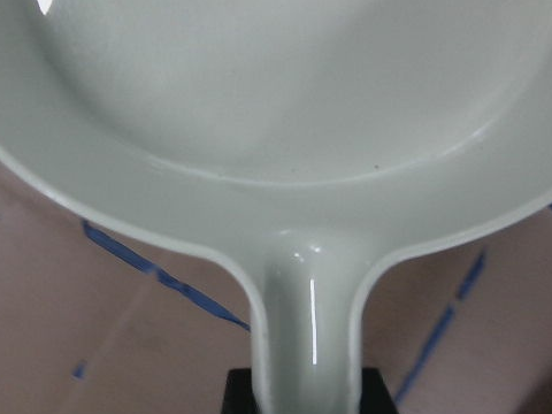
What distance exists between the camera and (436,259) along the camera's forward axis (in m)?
0.466

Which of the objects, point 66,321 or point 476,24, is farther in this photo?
point 66,321

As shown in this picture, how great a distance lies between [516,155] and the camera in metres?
0.177

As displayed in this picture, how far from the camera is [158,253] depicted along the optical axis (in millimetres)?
421

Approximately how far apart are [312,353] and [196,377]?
12.27 inches

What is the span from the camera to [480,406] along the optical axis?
0.483 meters

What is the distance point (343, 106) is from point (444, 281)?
30.8 cm

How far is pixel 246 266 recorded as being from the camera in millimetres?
156

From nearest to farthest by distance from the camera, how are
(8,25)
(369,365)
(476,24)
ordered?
(8,25), (476,24), (369,365)

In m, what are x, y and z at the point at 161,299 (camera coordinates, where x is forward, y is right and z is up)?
(0.423, -0.091, -0.074)

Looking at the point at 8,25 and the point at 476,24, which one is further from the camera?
the point at 476,24

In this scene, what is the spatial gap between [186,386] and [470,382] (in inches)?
9.86

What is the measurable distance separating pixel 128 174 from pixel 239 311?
0.272 metres

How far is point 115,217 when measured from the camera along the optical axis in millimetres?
153

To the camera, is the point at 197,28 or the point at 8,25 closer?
the point at 8,25

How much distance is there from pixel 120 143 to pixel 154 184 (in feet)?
0.081

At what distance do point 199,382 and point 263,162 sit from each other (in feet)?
0.934

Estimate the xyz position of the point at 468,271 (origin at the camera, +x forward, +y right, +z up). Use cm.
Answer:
(47.2, 16.9, -5.7)

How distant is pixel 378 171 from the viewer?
0.661 feet

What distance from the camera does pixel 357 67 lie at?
203 millimetres

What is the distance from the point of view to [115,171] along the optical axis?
0.592 ft

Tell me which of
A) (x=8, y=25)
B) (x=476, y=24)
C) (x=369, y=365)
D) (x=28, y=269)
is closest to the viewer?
(x=8, y=25)

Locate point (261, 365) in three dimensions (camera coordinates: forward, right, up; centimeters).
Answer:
(14.2, -0.4, -4.2)
